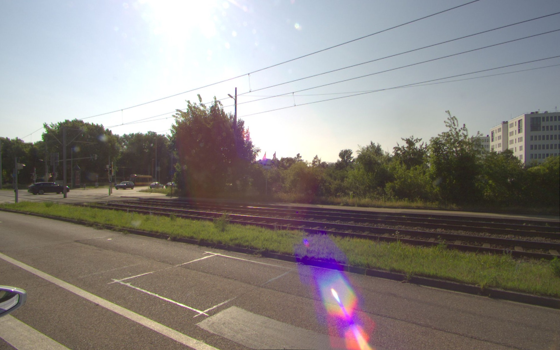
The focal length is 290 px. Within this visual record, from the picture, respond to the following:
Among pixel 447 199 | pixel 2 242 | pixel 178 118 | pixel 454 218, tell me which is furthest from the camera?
pixel 178 118

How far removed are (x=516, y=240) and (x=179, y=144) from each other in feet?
100

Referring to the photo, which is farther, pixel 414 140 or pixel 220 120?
pixel 414 140

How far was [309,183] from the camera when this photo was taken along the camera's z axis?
24.9 m

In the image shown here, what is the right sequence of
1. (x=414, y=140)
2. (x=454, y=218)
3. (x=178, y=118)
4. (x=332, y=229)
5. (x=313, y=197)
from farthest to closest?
(x=414, y=140), (x=178, y=118), (x=313, y=197), (x=454, y=218), (x=332, y=229)

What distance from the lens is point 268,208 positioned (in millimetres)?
18302

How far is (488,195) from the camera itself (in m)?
18.6

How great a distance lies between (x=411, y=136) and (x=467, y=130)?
22406mm

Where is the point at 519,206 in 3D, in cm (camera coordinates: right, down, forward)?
(1359, 140, 1623)

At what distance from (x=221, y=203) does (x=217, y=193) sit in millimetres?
11267

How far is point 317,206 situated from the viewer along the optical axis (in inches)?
792

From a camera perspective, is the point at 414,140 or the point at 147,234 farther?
the point at 414,140

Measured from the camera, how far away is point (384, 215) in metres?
14.1

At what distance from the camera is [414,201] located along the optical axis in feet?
65.1

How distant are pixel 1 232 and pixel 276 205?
46.5 ft

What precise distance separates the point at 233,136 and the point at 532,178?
962 inches

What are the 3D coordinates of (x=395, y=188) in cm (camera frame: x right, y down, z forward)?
(852, 61, 2119)

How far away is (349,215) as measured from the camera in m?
14.1

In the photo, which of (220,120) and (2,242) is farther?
(220,120)

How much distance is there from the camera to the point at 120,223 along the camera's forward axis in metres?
9.97

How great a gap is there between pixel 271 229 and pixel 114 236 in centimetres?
491

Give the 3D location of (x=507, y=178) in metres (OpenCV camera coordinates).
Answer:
(13.29, -0.11, 16.73)

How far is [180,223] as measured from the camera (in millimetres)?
9735
